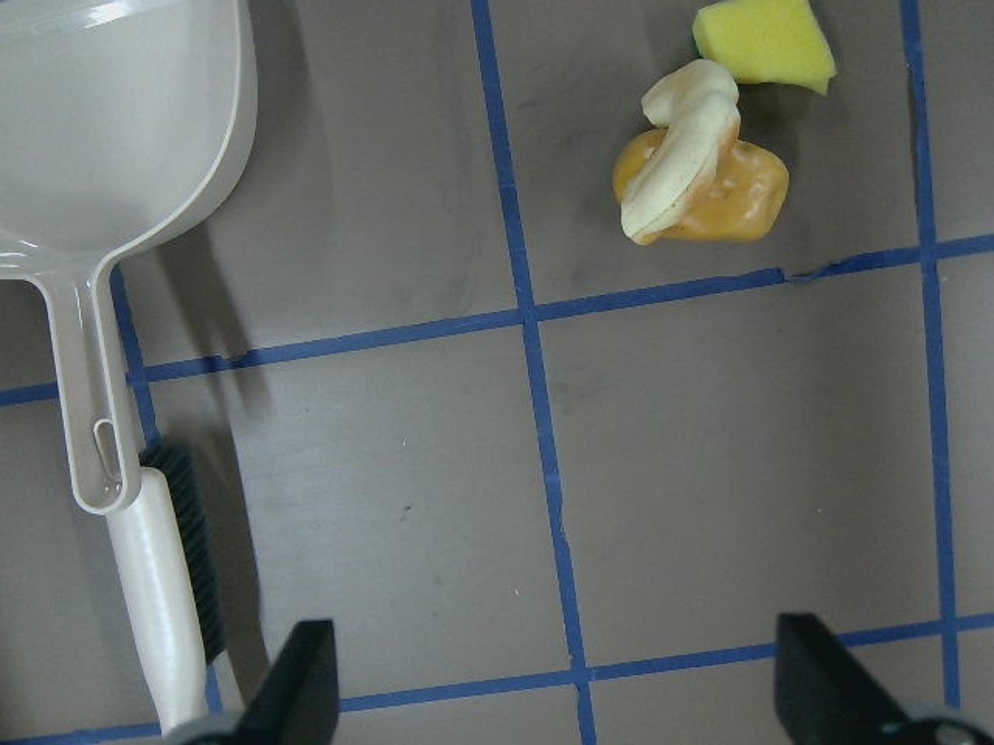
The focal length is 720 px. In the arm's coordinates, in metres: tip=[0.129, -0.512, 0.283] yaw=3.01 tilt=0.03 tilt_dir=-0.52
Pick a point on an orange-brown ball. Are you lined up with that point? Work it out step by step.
Orange-brown ball: at (724, 194)
Where the gripper would land: (534, 425)
Offset right in the image ~ 0.099 m
Offset up in the image ~ 0.127 m
Image right, in the arm's axes = (cos(yaw), sin(yaw)) = (cos(3.01), sin(3.01)) = (-0.991, 0.131)
Image up, in the arm's axes = (-sin(yaw), cos(yaw)) = (-0.131, -0.991)
Move = offset right * image right + offset up * image up = 0.099 * (-0.991, 0.131) + 0.127 * (-0.131, -0.991) = (-0.115, -0.113) m
New position = tip + move = (0.129, -0.512) + (-0.115, -0.113) = (0.014, -0.625) m
Length of the move = sqrt((-0.115)**2 + (-0.113)**2) = 0.161 m
Lined up (within 0.02 m)? 0.161 >= 0.02, so no
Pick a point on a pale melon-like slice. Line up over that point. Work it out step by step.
Pale melon-like slice: at (685, 132)
Where the gripper would land: (534, 425)
Offset right in the image ~ 0.073 m
Offset up in the image ~ 0.152 m
Image right, in the arm's axes = (cos(yaw), sin(yaw)) = (cos(3.01), sin(3.01)) = (-0.991, 0.131)
Image up, in the arm's axes = (-sin(yaw), cos(yaw)) = (-0.131, -0.991)
Move = offset right * image right + offset up * image up = 0.073 * (-0.991, 0.131) + 0.152 * (-0.131, -0.991) = (-0.092, -0.141) m
New position = tip + move = (0.129, -0.512) + (-0.092, -0.141) = (0.037, -0.653) m
Length of the move = sqrt((-0.092)**2 + (-0.141)**2) = 0.168 m
Lined up before the move (within 0.02 m)? 0.168 >= 0.02, so no
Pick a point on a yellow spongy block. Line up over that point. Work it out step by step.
Yellow spongy block: at (763, 44)
Where the gripper would land: (534, 425)
Offset right in the image ~ 0.124 m
Offset up in the image ~ 0.206 m
Image right, in the arm's axes = (cos(yaw), sin(yaw)) = (cos(3.01), sin(3.01)) = (-0.991, 0.131)
Image up, in the arm's axes = (-sin(yaw), cos(yaw)) = (-0.131, -0.991)
Move = offset right * image right + offset up * image up = 0.124 * (-0.991, 0.131) + 0.206 * (-0.131, -0.991) = (-0.150, -0.188) m
New position = tip + move = (0.129, -0.512) + (-0.150, -0.188) = (-0.021, -0.700) m
Length of the move = sqrt((-0.150)**2 + (-0.188)**2) = 0.241 m
Lined up before the move (within 0.02 m)? 0.241 >= 0.02, so no
